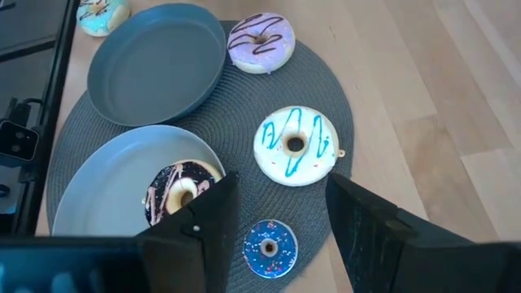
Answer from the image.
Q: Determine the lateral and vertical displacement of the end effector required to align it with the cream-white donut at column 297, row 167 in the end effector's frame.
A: Move the gripper 2.4 cm right and 4.9 cm down.
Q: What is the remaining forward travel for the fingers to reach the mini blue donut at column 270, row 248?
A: 9.2 cm ahead.
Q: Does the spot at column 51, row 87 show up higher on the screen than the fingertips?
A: Yes.
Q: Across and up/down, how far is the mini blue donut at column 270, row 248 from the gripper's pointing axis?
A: In the end effector's frame, pointing the fingers straight at the mini blue donut at column 270, row 248 calls for a shift of 0.2 cm left and 11.2 cm down.
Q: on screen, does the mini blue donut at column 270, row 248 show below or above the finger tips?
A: In the camera image, the mini blue donut at column 270, row 248 is below the finger tips.
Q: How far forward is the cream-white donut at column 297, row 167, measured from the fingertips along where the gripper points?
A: 12.9 cm forward.
